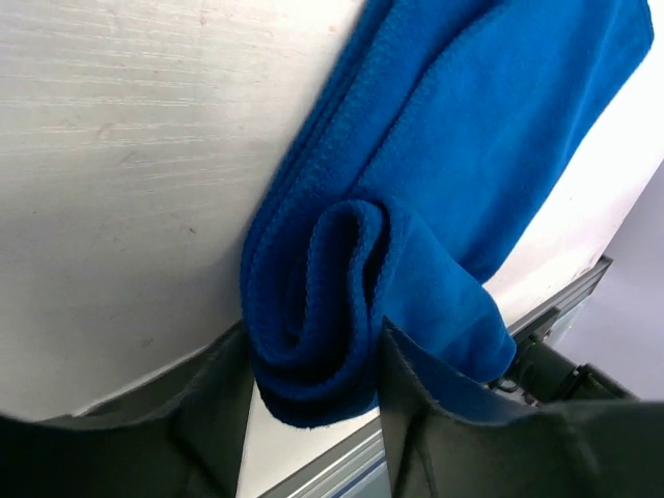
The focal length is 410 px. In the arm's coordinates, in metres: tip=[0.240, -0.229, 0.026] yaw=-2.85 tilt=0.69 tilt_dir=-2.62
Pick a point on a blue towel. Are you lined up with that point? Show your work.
Blue towel: at (467, 145)
Going straight down, the gripper lands at: (316, 319)
Error right in the image ~ 0.082 m
Error up in the image ~ 0.043 m
Image right, in the arm's axes = (cos(yaw), sin(yaw)) = (cos(-2.85), sin(-2.85)) = (-0.958, -0.287)
Image up, in the arm's axes = (-sin(yaw), cos(yaw)) = (0.287, -0.958)
Move = error right * image right + error up * image up = 0.082 * (-0.958, -0.287) + 0.043 * (0.287, -0.958) = (-0.066, -0.065) m
Goal = tip + move = (0.240, -0.229) + (-0.066, -0.065) = (0.174, -0.294) m
Length of the move = sqrt((-0.066)**2 + (-0.065)**2) = 0.093 m
Lined up (within 0.02 m)? 0.093 >= 0.02, so no
